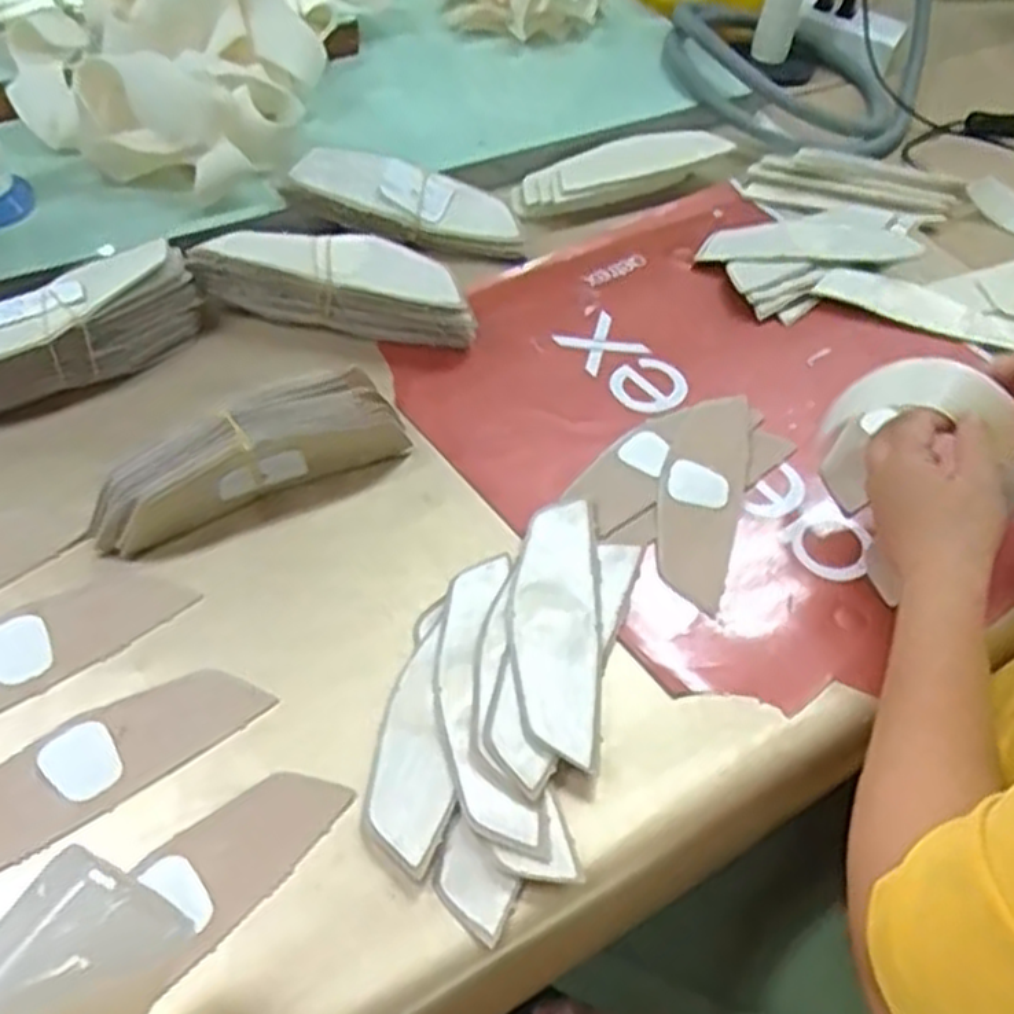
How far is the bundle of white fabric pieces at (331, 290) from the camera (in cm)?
68.1
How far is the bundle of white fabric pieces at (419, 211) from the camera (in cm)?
75.0
